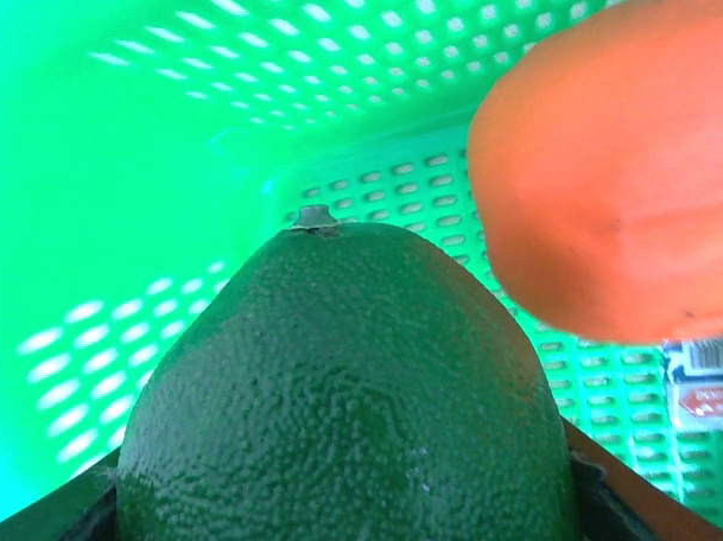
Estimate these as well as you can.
(1) Say the depth of the green avocado at pixel (x=353, y=396).
Solution: 63 mm
(2) Say the depth of pixel (x=13, y=23).
Solution: 76 mm
(3) Say the depth of pixel (x=205, y=382).
Solution: 67 mm
(4) Say the depth of pixel (x=690, y=443).
Solution: 145 mm
(5) Say the depth of pixel (x=152, y=107).
Solution: 106 mm
